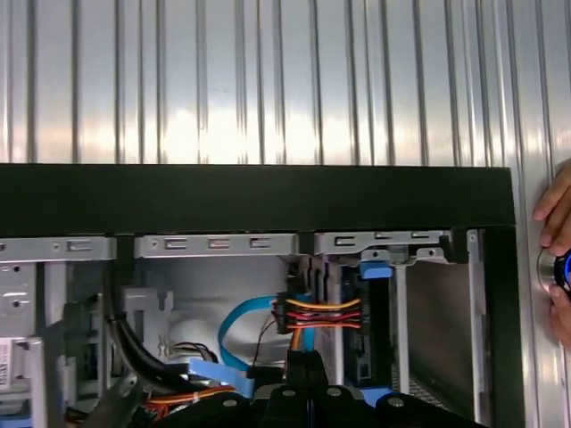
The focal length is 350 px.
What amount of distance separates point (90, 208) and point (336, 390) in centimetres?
14.3

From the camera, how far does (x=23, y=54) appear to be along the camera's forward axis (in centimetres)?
33.5

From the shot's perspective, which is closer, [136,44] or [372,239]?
[372,239]

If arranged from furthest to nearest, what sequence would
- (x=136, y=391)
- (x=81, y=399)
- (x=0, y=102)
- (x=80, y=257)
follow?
(x=0, y=102), (x=136, y=391), (x=81, y=399), (x=80, y=257)

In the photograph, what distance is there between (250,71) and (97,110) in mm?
156

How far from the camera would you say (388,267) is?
20.4 cm

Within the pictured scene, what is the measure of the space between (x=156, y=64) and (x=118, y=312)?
0.259m

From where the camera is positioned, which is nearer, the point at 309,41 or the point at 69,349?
the point at 69,349

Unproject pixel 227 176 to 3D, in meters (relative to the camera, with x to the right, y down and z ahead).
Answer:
(-0.030, -0.021, 0.184)

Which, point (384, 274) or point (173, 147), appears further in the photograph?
point (173, 147)

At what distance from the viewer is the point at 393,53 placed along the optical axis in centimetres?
38.9

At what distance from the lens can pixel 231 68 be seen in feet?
1.193

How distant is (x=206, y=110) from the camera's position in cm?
35.8

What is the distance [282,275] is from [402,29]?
0.303 m

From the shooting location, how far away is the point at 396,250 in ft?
0.705

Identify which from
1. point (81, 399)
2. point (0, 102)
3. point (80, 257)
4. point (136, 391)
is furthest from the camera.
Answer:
point (0, 102)

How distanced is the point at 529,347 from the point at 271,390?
40.5 cm

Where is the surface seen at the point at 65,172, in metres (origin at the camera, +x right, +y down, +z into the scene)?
(-0.109, -0.023, 0.173)

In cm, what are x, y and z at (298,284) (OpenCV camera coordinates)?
(1.1, 6.0, 31.5)

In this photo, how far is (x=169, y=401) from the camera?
24.2 centimetres

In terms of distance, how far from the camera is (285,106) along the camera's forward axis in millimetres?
370

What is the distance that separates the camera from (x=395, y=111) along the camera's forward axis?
38.6 cm

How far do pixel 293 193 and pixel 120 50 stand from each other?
27.9 cm
